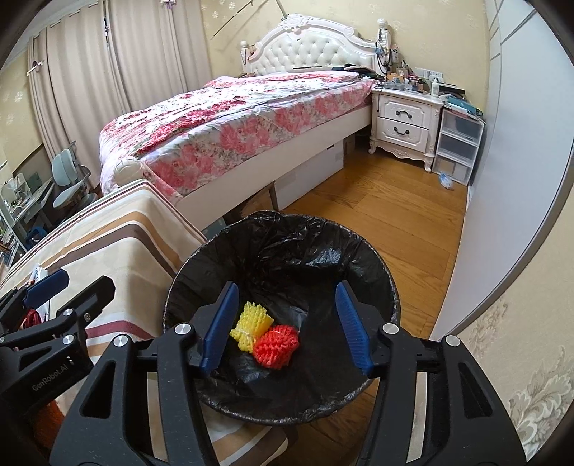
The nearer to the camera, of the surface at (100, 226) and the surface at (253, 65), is the surface at (100, 226).
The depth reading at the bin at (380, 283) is 23.4 centimeters.
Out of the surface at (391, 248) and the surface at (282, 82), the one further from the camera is the surface at (282, 82).
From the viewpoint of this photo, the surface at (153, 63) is 181.0 centimeters away.
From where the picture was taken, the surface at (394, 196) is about 123.0 centimeters away.
